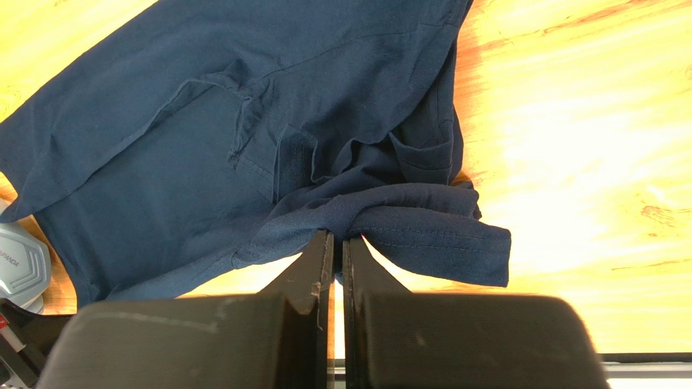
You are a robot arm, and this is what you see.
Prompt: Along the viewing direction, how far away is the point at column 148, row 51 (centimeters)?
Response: Its depth is about 34.6 cm.

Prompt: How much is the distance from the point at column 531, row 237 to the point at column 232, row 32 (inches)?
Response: The distance is about 12.0 in.

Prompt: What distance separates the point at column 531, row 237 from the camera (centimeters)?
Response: I'd estimate 27.7 cm.

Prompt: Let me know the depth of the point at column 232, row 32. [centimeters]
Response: Estimated at 30.5 cm.

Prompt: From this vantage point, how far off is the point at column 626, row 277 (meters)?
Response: It's roughly 0.263 m from the lens.

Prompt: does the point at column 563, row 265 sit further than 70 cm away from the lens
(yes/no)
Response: No.

